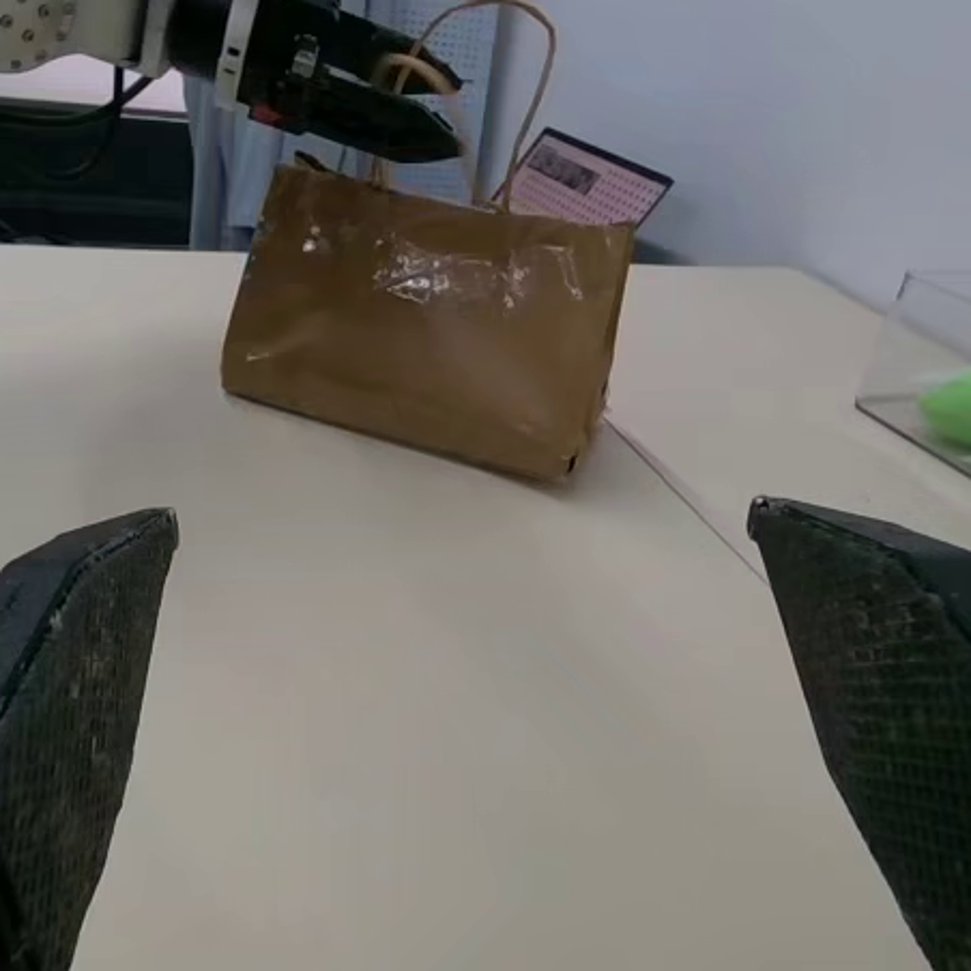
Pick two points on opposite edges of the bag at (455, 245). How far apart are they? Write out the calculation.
True span ≈ 19.0 cm
Edges: (268, 193), (622, 292)
Apparent span = sqrt((622 - 268)^2 + (292 - 193)^2) = 368 px
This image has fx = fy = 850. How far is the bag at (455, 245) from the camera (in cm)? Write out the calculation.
Distance = focal length * true span / apparent span = 850 * 19.0 / 368 = 43.9 cm
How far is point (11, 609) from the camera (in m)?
0.071
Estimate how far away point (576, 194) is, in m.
1.086
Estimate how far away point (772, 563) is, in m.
0.099
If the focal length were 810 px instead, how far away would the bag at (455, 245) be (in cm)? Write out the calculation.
Distance = focal length * true span / apparent span = 810 * 19.0 / 368 = 41.8 cm
